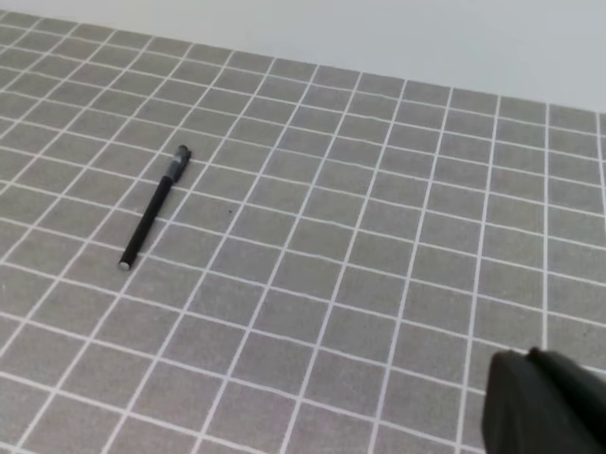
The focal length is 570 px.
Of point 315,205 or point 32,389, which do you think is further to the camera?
point 315,205

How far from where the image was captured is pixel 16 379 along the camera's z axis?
392 millimetres

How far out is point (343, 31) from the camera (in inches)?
26.70

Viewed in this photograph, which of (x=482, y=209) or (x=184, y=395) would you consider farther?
(x=482, y=209)

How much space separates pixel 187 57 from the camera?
715mm

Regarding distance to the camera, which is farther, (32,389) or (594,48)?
(594,48)

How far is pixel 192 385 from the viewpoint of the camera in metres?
0.40

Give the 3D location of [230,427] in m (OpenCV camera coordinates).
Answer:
(-0.041, 0.121, 0.377)

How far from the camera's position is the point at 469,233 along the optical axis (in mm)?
524

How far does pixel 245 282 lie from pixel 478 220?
0.23m

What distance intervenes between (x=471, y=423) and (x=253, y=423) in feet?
0.48

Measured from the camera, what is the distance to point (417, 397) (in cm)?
40.2

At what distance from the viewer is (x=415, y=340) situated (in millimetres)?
436

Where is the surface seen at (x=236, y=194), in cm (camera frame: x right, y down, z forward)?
(-5.4, -4.6, 54.2)

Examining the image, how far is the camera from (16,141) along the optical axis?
575 millimetres

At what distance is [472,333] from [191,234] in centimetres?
24.6

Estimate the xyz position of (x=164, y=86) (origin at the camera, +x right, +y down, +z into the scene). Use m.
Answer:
(-0.148, -0.180, 0.666)

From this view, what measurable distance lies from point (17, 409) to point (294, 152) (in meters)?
0.35

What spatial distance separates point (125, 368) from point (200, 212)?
16.8cm

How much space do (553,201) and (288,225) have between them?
262 mm

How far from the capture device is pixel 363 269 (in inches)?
19.07
